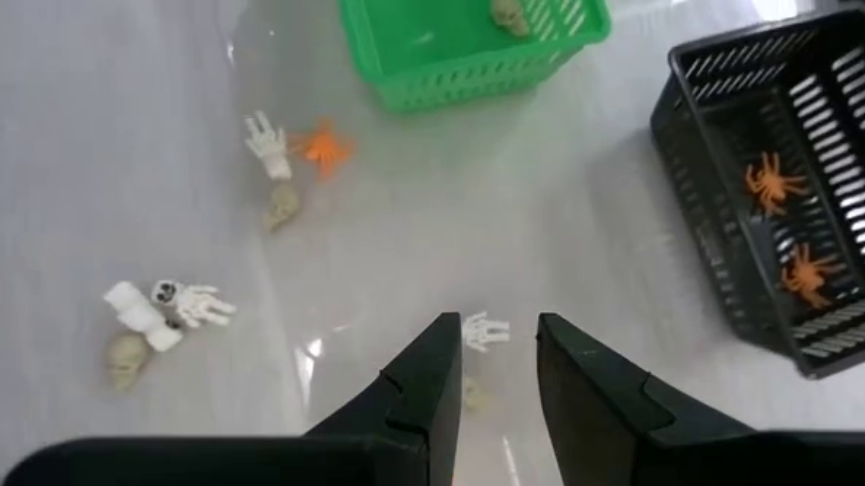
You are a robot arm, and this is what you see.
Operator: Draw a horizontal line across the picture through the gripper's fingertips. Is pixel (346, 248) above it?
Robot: Yes.
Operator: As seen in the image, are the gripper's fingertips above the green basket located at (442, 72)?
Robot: No.
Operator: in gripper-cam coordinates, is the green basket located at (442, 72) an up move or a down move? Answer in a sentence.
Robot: Move the hand up.
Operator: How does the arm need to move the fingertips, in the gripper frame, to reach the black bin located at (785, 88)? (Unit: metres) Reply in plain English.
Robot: 0.173 m right, 0.054 m up and 0.191 m forward in the hand's frame.
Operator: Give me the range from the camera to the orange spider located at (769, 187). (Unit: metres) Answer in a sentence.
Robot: It's roughly 0.261 m from the lens.
